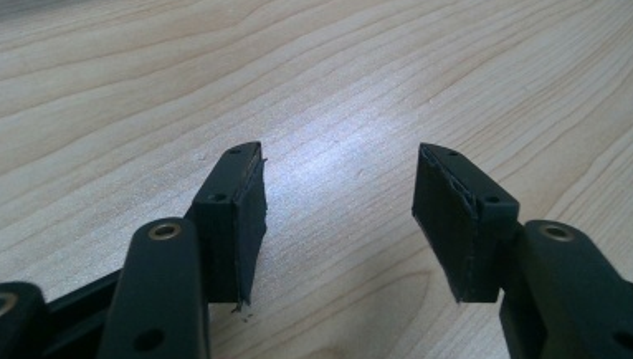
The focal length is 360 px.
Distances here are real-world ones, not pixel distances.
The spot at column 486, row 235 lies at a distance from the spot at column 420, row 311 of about 0.053 m.
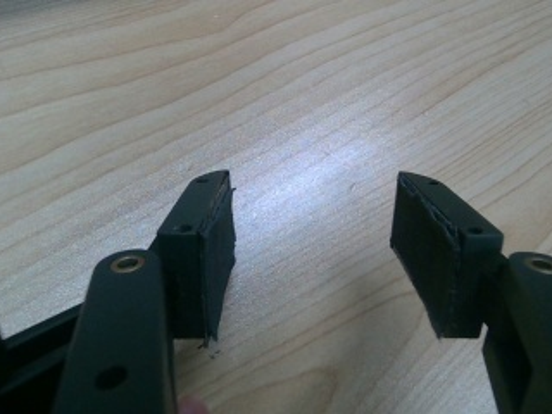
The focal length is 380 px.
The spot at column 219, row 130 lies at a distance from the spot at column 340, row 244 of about 0.056 m.
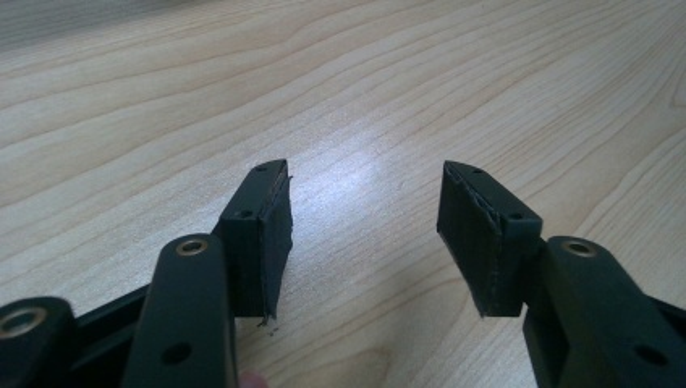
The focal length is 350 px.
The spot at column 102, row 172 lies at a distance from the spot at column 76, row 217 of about 0.016 m.
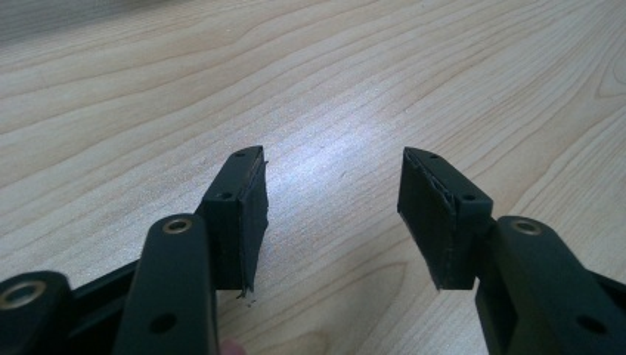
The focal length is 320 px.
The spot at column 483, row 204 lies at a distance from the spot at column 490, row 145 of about 0.102 m.
